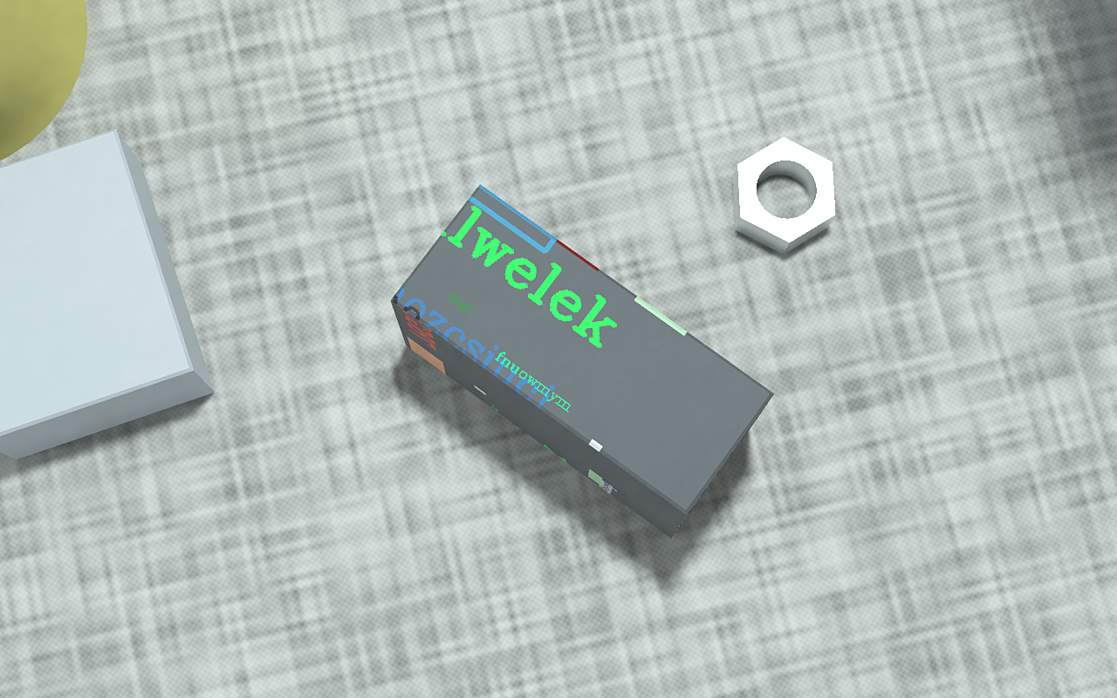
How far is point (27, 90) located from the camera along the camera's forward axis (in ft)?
1.69

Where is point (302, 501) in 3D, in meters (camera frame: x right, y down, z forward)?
(-0.069, 0.041, 0.521)

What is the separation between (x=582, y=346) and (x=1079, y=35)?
0.602ft

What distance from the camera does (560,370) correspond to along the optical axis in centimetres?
47.0

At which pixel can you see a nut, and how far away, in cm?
(796, 167), 53.1 cm

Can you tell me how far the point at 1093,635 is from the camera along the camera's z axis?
1.692 ft

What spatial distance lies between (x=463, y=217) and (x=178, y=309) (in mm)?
84

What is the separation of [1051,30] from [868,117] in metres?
0.06

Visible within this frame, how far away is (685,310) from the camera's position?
532 mm

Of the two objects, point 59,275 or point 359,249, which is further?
point 359,249

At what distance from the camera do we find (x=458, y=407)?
20.72 inches

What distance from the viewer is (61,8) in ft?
1.70

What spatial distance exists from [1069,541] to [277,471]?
0.699ft

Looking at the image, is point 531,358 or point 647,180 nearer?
point 531,358

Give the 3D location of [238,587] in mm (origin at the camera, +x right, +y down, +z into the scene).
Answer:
(-85, 63, 516)

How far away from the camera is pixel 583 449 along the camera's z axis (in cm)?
48.1

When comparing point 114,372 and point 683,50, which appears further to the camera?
point 683,50

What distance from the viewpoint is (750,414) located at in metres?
0.47
